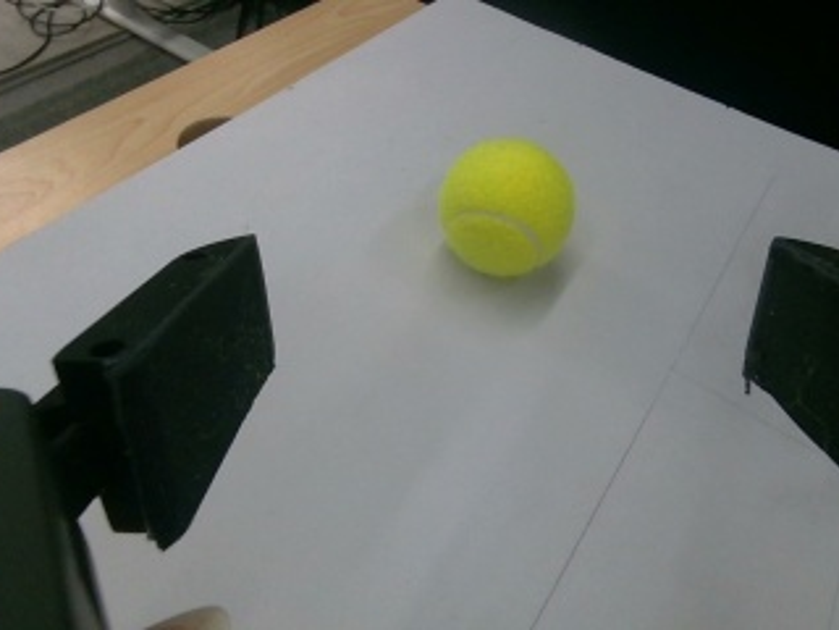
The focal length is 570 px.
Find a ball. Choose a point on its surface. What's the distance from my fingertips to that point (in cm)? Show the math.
Where the fingertips would meet: pixel (498, 290), depth ≈ 10.8 cm
Ball: pixel (507, 208), depth ≈ 25.2 cm
Ahead = object depth − fingertip depth = 25.2 − 10.8 = 14.4 cm
Right of the fingertips ≈ 1.0 cm
Down from the fingertips ≈ -4.3 cm
Total distance = √(ahead² + right² + down²) = √(14.4² + 1.0² + (-4.3)²) = 15.1 cm
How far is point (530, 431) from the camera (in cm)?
24.6
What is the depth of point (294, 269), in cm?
28.7
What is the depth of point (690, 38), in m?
0.909
